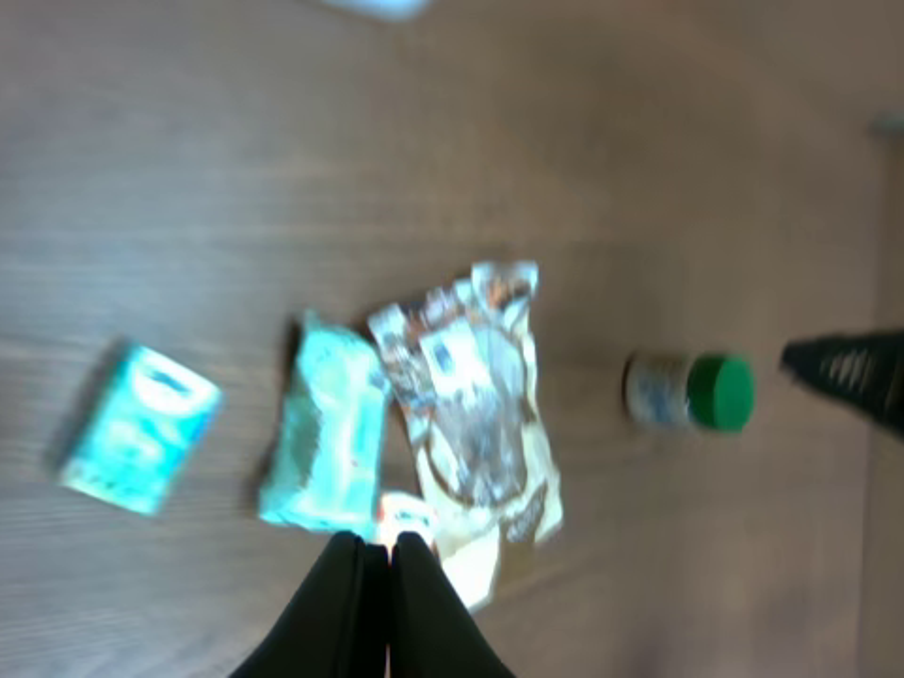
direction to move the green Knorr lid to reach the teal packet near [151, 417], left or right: left
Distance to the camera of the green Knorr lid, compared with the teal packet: farther.
